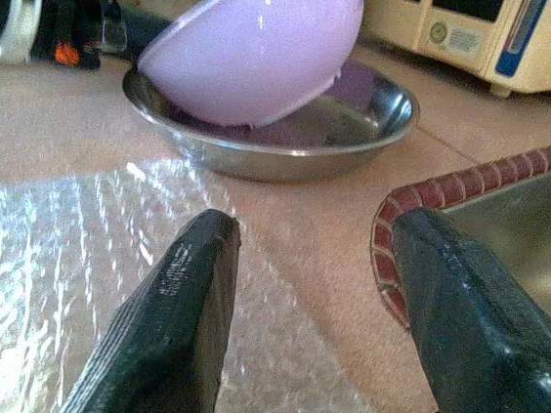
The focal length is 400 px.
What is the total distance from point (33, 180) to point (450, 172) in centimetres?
23.9

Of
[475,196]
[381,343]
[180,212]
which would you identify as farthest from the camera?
[475,196]

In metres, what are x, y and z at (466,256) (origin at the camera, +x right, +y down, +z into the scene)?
(0.035, 0.009, 0.071)

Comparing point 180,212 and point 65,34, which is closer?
point 180,212

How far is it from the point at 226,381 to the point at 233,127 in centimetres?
16.6

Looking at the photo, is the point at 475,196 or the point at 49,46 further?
the point at 475,196

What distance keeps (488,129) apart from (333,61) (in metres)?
0.175

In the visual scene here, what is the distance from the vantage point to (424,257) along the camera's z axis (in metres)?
0.080

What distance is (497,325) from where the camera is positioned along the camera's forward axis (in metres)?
0.058

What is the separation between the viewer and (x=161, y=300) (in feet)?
0.212

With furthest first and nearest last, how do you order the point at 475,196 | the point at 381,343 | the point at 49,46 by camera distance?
the point at 475,196 → the point at 49,46 → the point at 381,343

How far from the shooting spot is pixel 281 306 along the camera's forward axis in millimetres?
147

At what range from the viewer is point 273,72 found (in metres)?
0.200

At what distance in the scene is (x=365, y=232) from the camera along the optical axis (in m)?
0.189

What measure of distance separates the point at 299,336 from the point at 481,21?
33.6 centimetres

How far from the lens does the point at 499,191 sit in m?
0.259

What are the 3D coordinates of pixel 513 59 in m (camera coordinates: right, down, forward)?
(0.202, -0.125, 0.322)

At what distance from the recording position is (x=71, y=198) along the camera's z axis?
18.6 cm

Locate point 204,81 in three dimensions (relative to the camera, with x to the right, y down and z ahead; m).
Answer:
(-0.037, -0.066, 0.205)

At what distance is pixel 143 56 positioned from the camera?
0.213 m

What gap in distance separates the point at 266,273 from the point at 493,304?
0.106 metres

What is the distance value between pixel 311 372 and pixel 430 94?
1.026ft

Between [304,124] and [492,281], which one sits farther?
[304,124]
